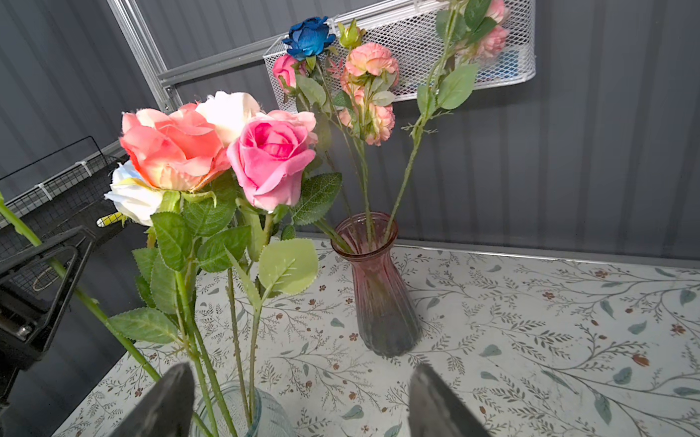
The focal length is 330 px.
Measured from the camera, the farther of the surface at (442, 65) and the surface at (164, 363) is the surface at (164, 363).
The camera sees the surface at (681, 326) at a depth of 539 mm.
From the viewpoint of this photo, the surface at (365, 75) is 439 mm away.
